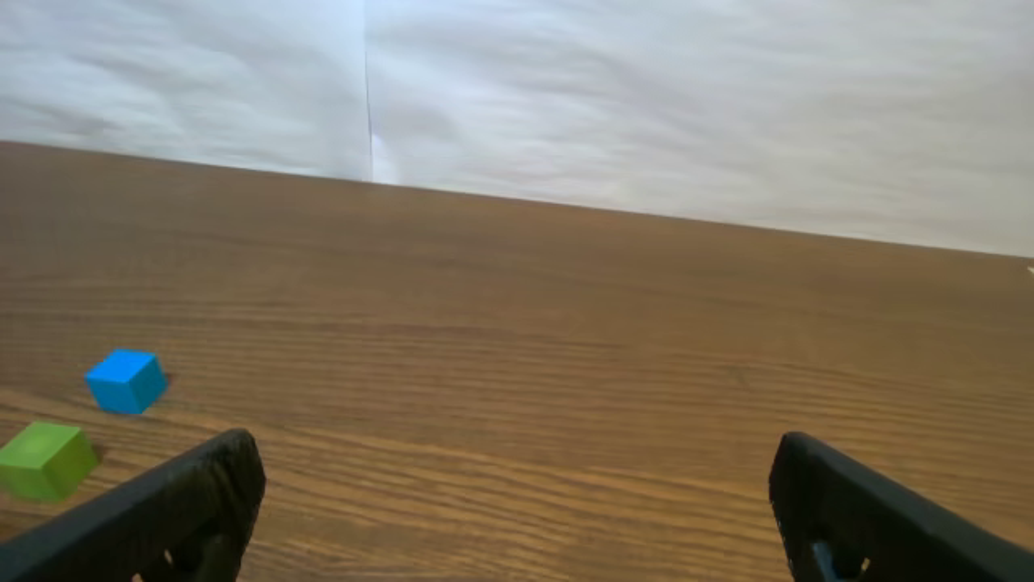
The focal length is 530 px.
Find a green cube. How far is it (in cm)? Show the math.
Pixel: (49, 458)
Edges: (49, 424), (49, 500)
Apparent span = 500 − 424 = 76 px
Physical span ≈ 3.7 cm
Distance = focal length × physical span ÷ apparent span = 530 × 3.7 ÷ 76 = 25.8 cm
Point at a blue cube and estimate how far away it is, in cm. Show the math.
Pixel: (126, 382)
Edges: (108, 357), (148, 406)
Apparent span = √((148 − 108)² + (406 − 357)²) = 63 px
Physical span ≈ 3.8 cm
Distance = focal length × physical span ÷ apparent span = 530 × 3.8 ÷ 63 = 32.0 cm
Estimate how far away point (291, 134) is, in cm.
62.7
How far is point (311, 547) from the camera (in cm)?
25.4
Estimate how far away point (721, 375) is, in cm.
39.2
